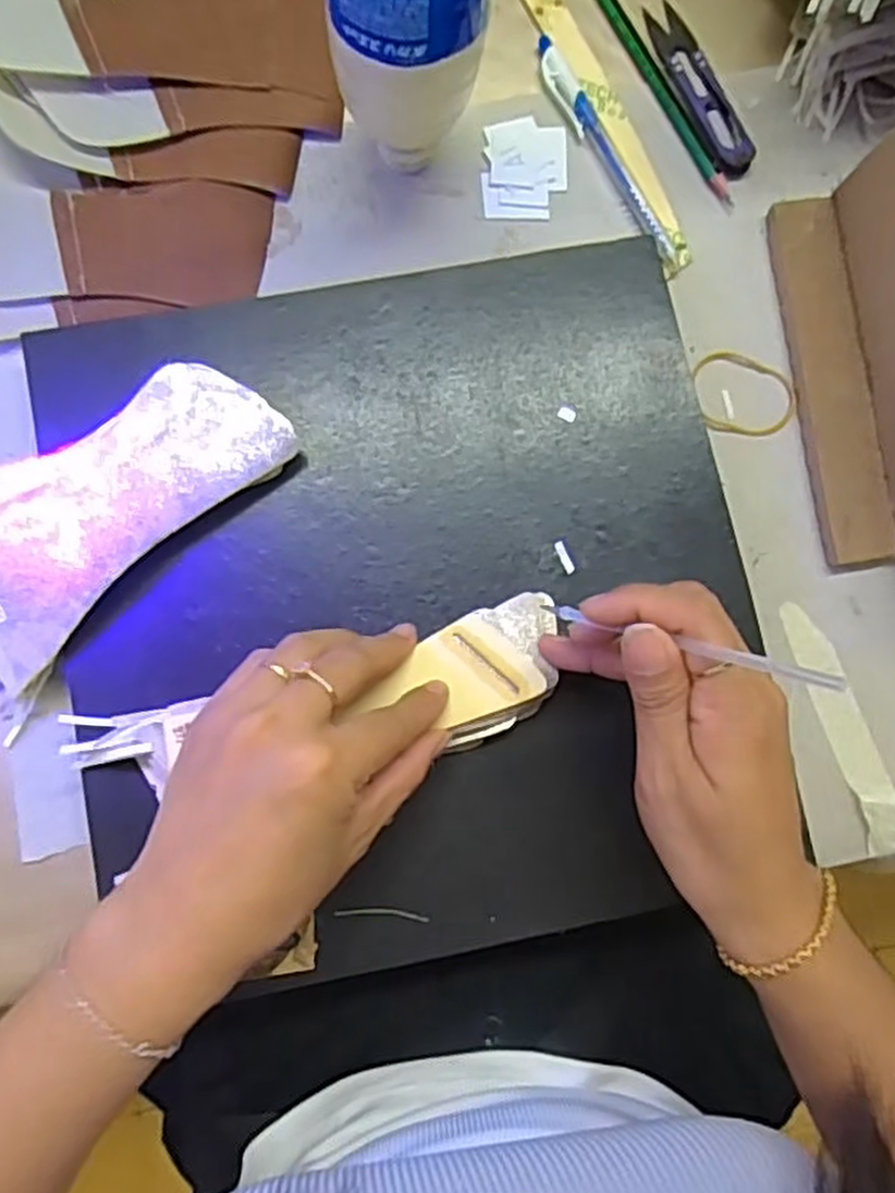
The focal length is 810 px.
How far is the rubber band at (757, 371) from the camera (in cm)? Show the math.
Edge pixels: (693, 383), (790, 383)
Real size across the line of sight ≈ 4.8 cm
Size in the image = 790 − 693 = 97 px
Depth = focal length × real size ÷ size in the image = 810 × 4.8 ÷ 97 = 40.1 cm
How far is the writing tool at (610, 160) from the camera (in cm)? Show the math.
Edge pixels: (537, 48), (679, 267)
Real size across the line of sight ≈ 13.2 cm
Size in the image = √((679 − 537)² + (267 − 48)²) = 261 px
Depth = focal length × real size ÷ size in the image = 810 × 13.2 ÷ 261 = 41.0 cm
